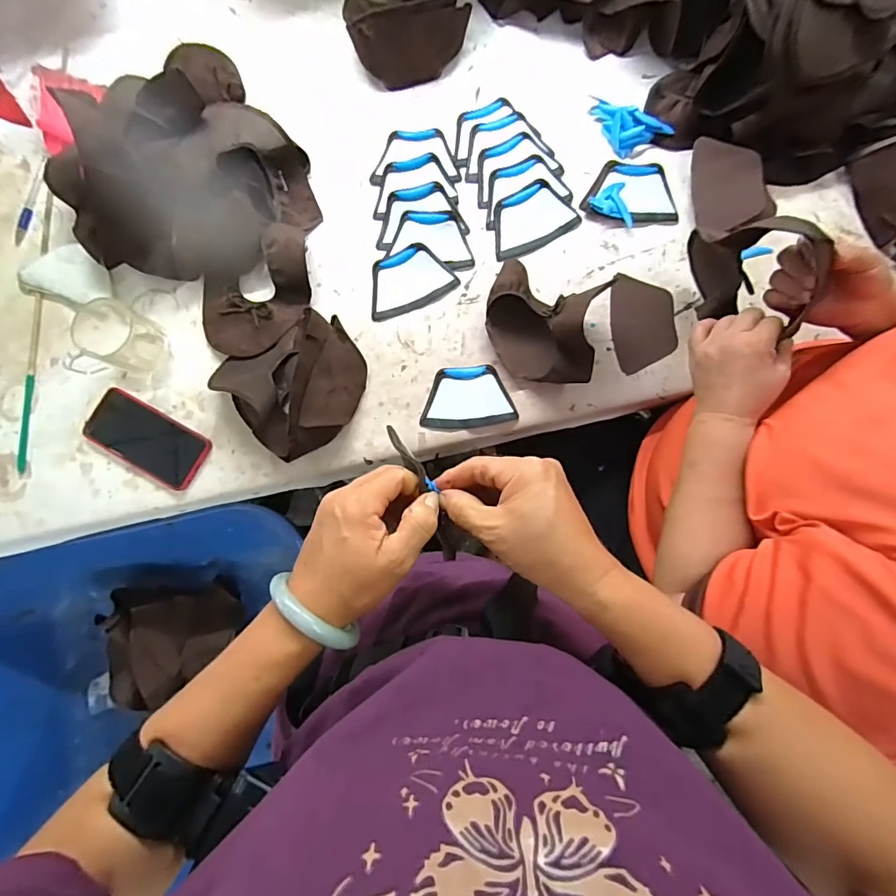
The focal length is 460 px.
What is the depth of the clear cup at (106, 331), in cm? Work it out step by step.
Opposite edges: (72, 318), (170, 355)
Physical size ≈ 13.4 cm
Size in pixels = √((170 - 72)² + (355 - 318)²) = 105 px
Depth = focal length × physical size / size in pixels = 460 × 13.4 / 105 = 58.7 cm
